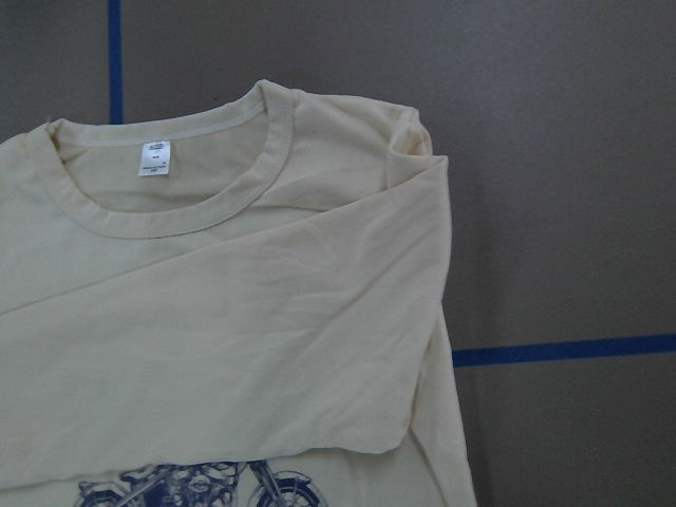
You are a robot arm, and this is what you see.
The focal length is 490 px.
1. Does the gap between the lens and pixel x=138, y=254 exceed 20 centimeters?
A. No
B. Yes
B
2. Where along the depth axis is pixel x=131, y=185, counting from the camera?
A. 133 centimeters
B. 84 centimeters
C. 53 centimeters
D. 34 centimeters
D
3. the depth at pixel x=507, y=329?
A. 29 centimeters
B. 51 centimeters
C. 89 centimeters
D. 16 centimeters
A
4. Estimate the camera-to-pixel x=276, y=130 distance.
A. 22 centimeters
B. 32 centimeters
B
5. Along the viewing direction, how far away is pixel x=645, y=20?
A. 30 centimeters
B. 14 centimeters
A
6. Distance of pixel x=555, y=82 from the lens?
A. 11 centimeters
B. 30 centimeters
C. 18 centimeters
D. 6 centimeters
B
